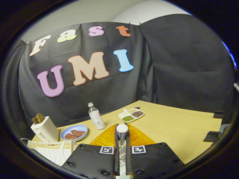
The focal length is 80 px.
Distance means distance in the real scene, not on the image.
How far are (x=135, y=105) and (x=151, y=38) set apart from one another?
3.498 ft

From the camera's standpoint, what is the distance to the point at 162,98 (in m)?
0.994

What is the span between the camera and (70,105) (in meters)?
0.711

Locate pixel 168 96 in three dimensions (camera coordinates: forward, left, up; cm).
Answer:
(92.1, -62.7, -9.2)

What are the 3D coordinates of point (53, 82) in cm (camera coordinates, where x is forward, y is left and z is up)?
(61.2, 66.3, 9.1)

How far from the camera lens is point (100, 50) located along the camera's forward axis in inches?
31.12

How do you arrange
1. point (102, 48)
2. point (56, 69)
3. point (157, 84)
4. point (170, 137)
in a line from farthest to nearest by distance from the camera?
point (157, 84), point (102, 48), point (56, 69), point (170, 137)

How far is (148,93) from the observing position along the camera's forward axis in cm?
95.5

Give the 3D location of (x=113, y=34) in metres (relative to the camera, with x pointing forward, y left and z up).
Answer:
(0.832, 0.086, 0.843)

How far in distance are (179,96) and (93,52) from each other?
1131mm

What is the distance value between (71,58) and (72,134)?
2.561ft

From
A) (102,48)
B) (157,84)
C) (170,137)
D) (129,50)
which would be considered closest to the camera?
(170,137)

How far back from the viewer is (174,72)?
0.768m

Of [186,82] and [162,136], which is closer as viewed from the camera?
[162,136]

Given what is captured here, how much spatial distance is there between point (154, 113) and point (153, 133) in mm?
220

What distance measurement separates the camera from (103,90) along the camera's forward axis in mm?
837

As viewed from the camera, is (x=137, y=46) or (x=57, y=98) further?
(x=137, y=46)

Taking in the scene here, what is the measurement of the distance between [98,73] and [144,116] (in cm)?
63.0

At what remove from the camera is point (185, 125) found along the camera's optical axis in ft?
0.878

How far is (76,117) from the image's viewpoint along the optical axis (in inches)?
29.15

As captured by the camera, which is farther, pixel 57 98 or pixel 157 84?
pixel 157 84

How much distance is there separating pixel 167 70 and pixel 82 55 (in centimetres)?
98.6

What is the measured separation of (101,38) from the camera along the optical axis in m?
0.782
